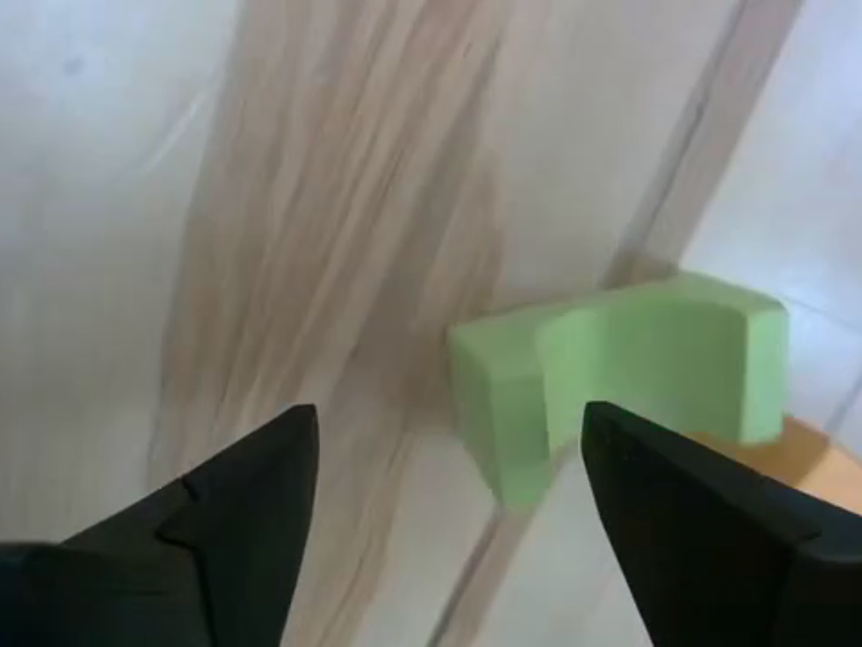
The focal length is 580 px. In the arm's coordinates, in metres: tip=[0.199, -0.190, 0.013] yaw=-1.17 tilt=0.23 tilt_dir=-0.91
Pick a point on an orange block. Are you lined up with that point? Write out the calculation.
Orange block: pixel (832, 471)
Going straight down, the gripper lands at: (418, 383)
Offset right in the picture ≈ 0.083 m
Offset up in the picture ≈ -0.014 m
Picture right, in the arm's axes = (cos(yaw), sin(yaw)) = (cos(-1.17), sin(-1.17)) = (0.390, -0.921)
Picture up, in the arm's axes = (-sin(yaw), cos(yaw)) = (0.921, 0.390)
Move = offset right * picture right + offset up * picture up = 0.083 * (0.390, -0.921) + (-0.014) * (0.921, 0.390) = (0.019, -0.082) m
New position = tip + move = (0.199, -0.190) + (0.019, -0.082) = (0.218, -0.272) m
Distance to move = sqrt(0.019^2 + (-0.082)^2) = 0.084 m
Lined up (within 0.02 m)? 0.084 >= 0.02, so no
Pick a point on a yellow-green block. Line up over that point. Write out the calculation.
Yellow-green block: pixel (627, 367)
Going straight down, the gripper lands at: (418, 383)
Offset right in the picture ≈ 0.044 m
Offset up in the picture ≈ 0.005 m
Picture right, in the arm's axes = (cos(yaw), sin(yaw)) = (cos(-1.17), sin(-1.17)) = (0.390, -0.921)
Picture up, in the arm's axes = (-sin(yaw), cos(yaw)) = (0.921, 0.390)
Move = offset right * picture right + offset up * picture up = 0.044 * (0.390, -0.921) + 0.005 * (0.921, 0.390) = (0.022, -0.039) m
New position = tip + move = (0.199, -0.190) + (0.022, -0.039) = (0.221, -0.229) m
Distance to move = sqrt(0.022^2 + (-0.039)^2) = 0.045 m
Lined up before the move (within 0.02 m)? 0.045 >= 0.02, so no
